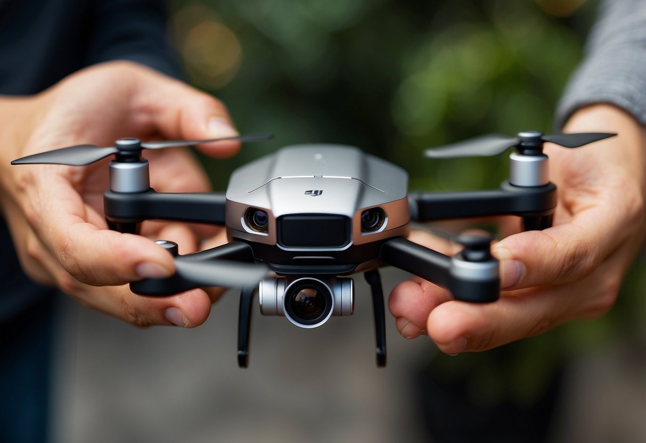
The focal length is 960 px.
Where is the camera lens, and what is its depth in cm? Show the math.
Pixel: (308, 302)
Edges: (297, 280), (319, 325)
Apparent span = √((319 − 297)² + (325 − 280)²) = 50 px
Actual span ≈ 2.4 cm
Distance = focal length × actual span / apparent span = 960 × 2.4 / 50 = 46.1 cm
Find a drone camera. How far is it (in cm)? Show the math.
Pixel: (307, 299)
Edges: (260, 299), (353, 299)
Apparent span = 353 − 260 = 93 px
Actual span ≈ 4.5 cm
Distance = focal length × actual span / apparent span = 960 × 4.5 / 93 = 46.5 cm
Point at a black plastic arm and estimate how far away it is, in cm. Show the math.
Pixel: (484, 203)
Edges: (411, 206), (555, 199)
Apparent span = √((555 − 411)² + (206 − 199)²) = 144 px
Actual span ≈ 7.6 cm
Distance = focal length × actual span / apparent span = 960 × 7.6 / 144 = 50.7 cm
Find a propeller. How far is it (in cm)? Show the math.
Pixel: (120, 149)
Edges: (11, 163), (272, 136)
Apparent span = √((272 − 11)² + (163 − 136)²) = 262 px
Actual span ≈ 13.4 cm
Distance = focal length × actual span / apparent span = 960 × 13.4 / 262 = 49.1 cm
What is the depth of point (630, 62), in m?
0.586
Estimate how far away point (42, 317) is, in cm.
66.9
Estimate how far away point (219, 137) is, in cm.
57.8
